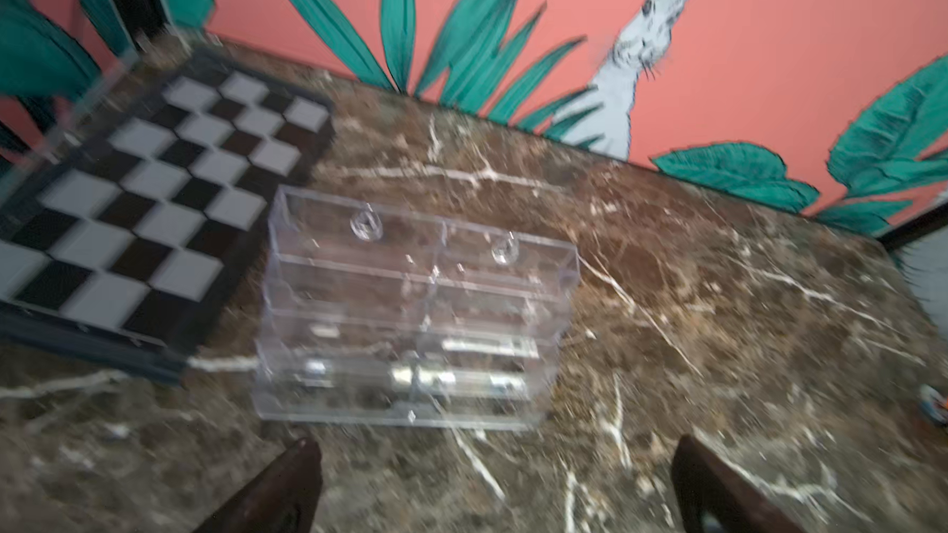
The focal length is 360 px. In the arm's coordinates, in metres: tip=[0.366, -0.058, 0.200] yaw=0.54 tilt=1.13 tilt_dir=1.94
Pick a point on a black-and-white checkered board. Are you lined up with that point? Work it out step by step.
Black-and-white checkered board: at (139, 208)
Where the gripper would land, going straight down: (400, 501)
Offset right in the picture ≈ -0.200 m
Offset up in the picture ≈ 0.148 m
Picture right, in the arm's axes = (cos(yaw), sin(yaw)) = (cos(0.54), sin(0.54)) = (0.858, 0.514)
Picture up, in the arm's axes = (-sin(yaw), cos(yaw)) = (-0.514, 0.858)
Move = offset right × picture right + offset up × picture up = -0.200 × (0.858, 0.514) + 0.148 × (-0.514, 0.858) = (-0.248, 0.024) m
New position = tip + move = (0.366, -0.058) + (-0.248, 0.024) = (0.118, -0.034) m
Distance to move = √((-0.248)² + 0.024²) = 0.249 m
Lined up (within 0.02 m)? 0.249 ≥ 0.02, so no
